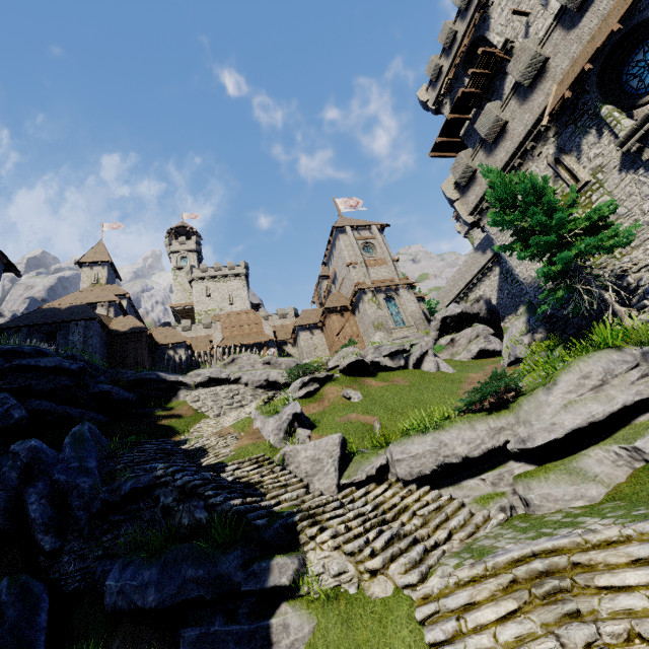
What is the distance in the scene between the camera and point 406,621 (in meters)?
5.40

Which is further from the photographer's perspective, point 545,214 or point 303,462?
point 545,214

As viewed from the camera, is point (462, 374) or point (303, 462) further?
point (462, 374)

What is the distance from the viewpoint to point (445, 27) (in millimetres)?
28156

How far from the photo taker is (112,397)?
19.1 m

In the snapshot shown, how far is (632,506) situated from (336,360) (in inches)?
621

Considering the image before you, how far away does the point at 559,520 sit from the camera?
657 centimetres

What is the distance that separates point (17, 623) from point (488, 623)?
10073 millimetres

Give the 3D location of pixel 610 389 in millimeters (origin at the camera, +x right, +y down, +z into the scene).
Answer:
(6911, 1578, 7828)

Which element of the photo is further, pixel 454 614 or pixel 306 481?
pixel 306 481

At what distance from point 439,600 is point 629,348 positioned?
790 cm

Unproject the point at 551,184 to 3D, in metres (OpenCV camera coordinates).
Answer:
(11.90, -7.37, 17.03)

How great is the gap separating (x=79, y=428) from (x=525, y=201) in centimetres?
2096

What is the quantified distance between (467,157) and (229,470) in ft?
74.8

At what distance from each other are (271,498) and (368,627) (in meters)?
4.50

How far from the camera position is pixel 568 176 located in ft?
52.7

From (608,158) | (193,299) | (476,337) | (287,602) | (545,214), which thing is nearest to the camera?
(287,602)

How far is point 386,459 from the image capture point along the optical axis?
1041 cm

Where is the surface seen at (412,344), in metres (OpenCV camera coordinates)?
(7.75, 1.75, 28.69)

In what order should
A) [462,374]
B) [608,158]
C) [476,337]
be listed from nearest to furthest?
[608,158] < [462,374] < [476,337]

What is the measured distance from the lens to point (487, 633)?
4.60 metres

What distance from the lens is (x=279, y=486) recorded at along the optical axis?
33.2 feet

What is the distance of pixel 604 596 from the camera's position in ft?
14.6
